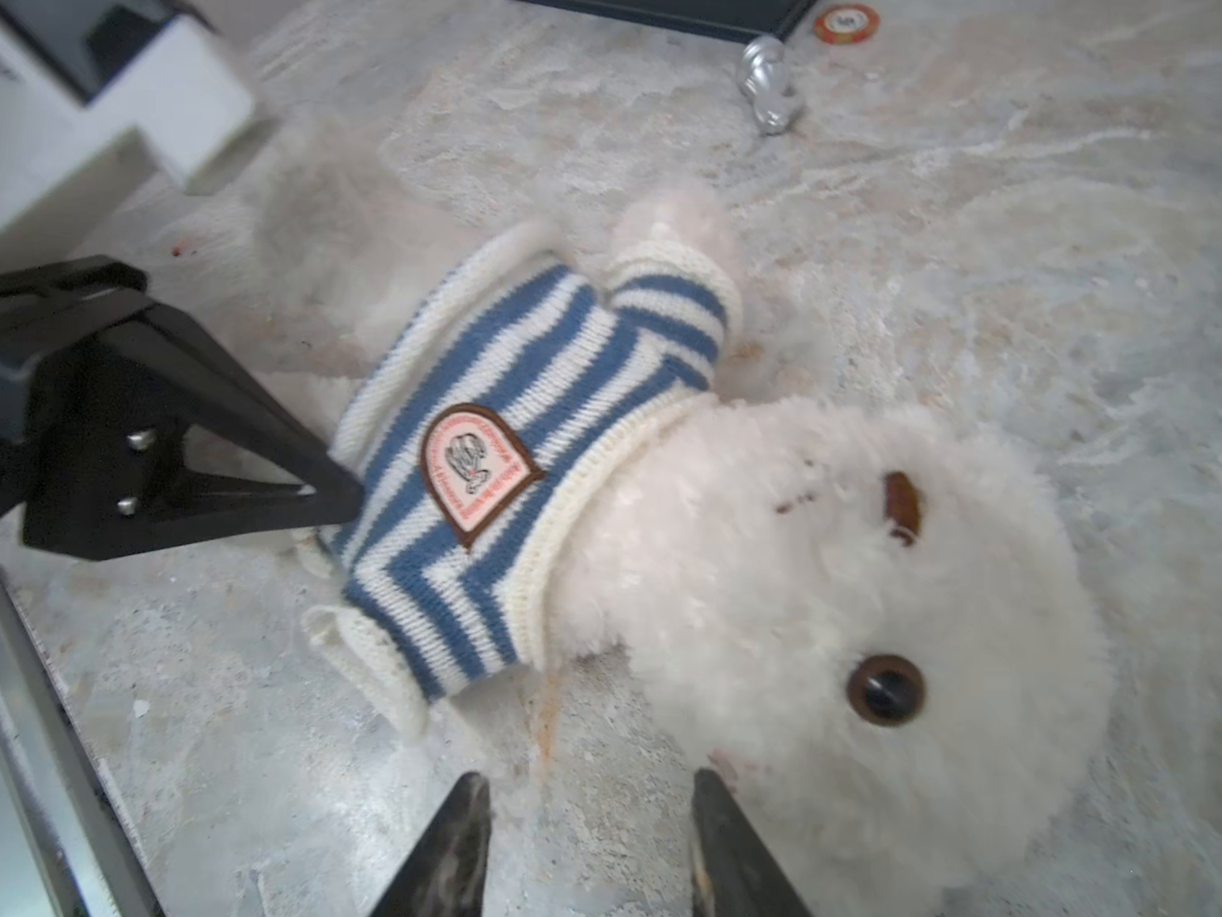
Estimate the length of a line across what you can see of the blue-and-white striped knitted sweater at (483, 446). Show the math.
Real span ≈ 7.7 cm
Opposite edges: (371, 376), (583, 508)
Apparent span = √((583 - 371)² + (508 - 376)²) = 250 px
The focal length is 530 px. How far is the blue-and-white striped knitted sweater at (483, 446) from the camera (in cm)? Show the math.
Depth = focal length × real span / apparent span = 530 × 7.7 / 250 = 16.3 cm
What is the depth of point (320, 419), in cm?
19.2
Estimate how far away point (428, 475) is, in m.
0.17
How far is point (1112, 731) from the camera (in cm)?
17.5
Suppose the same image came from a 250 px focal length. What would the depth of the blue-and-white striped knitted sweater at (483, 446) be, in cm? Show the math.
Depth = focal length × real span / apparent span = 250 × 7.7 / 250 = 7.7 cm
